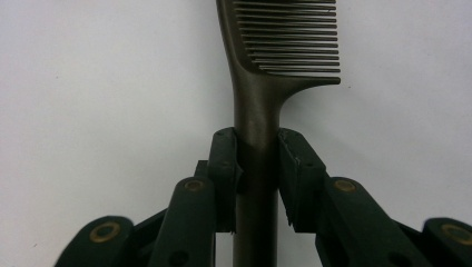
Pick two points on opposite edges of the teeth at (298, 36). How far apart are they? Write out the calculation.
Real size ≈ 3.2 cm
Edges: (243, 36), (335, 36)
Apparent size = 335 - 243 = 92 px
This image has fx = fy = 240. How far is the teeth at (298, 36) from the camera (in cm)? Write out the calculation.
Distance from the camera = focal length · real size / apparent size = 240 · 3.2 / 92 = 8.3 cm
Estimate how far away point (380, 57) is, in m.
0.129
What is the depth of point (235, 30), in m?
0.078
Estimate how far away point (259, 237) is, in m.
0.080
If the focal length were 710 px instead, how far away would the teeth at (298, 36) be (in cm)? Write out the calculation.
Distance from the camera = focal length · real size / apparent size = 710 · 3.2 / 92 = 24.7 cm
